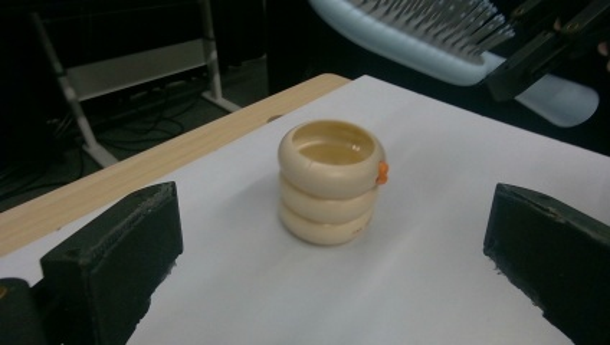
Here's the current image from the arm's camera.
(1) Find the depth of the spot at pixel (133, 111).
[a] 178.9 cm
[b] 591.5 cm
[c] 266.5 cm
[d] 397.0 cm
Solution: a
(2) Tell me the distance from the camera to the spot at pixel (544, 145).
[a] 234.3 cm
[b] 49.5 cm
[c] 107.7 cm
Solution: b
(3) At what distance from the camera does the spot at pixel (223, 134) appear?
[a] 51.0 cm
[b] 26.6 cm
Solution: a
(4) Tell me the distance from the camera to the spot at pixel (499, 291).
[a] 29.2 cm
[b] 50.5 cm
[c] 16.9 cm
[d] 87.3 cm
Solution: a
